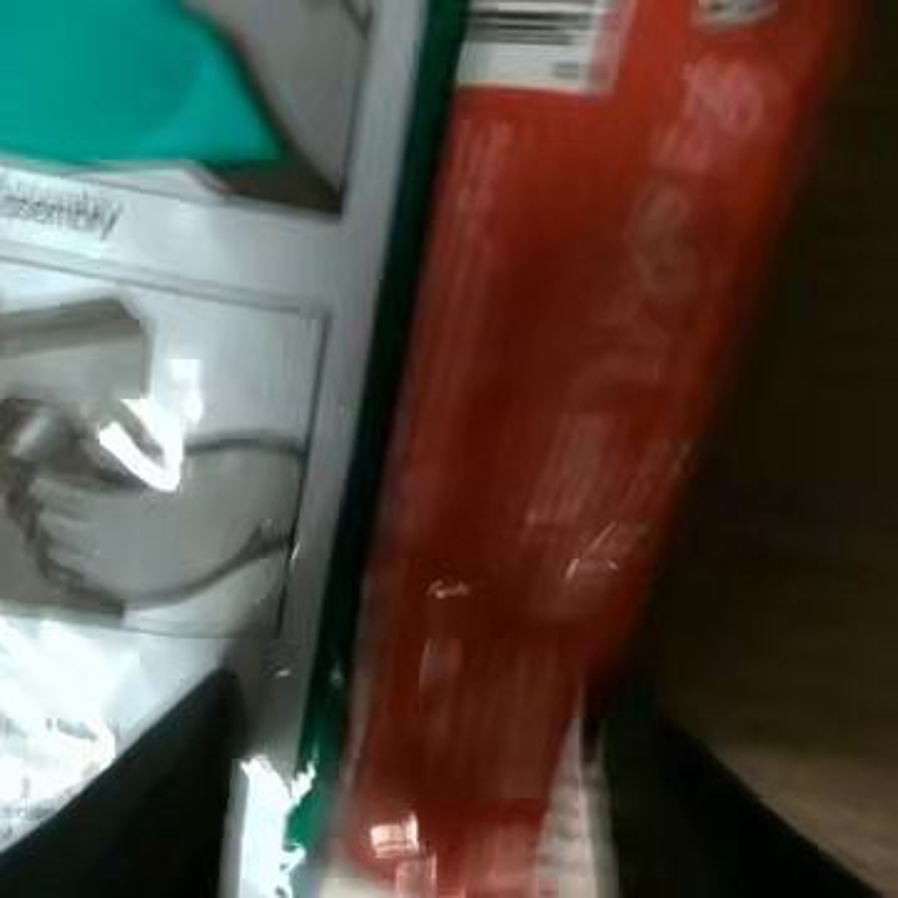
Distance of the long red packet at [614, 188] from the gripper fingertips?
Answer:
6.5 cm
